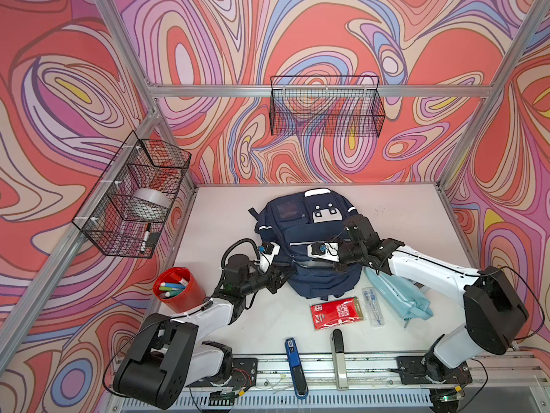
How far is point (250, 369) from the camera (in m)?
0.741
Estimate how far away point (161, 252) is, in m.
1.015
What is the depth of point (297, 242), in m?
0.867
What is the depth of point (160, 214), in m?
0.749
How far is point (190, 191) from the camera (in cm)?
126.4
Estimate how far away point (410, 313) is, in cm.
81.4
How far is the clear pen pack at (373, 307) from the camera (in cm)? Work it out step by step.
Opposite edges: (368, 288), (378, 326)
Real size ≈ 12.4 cm
Size in the image = √((378 − 368)² + (326 − 288)²) = 39 px
Focal length ≈ 260 px
Depth = focal length × real size / size in the image = 260 × 12.4 / 39 = 82.7 cm
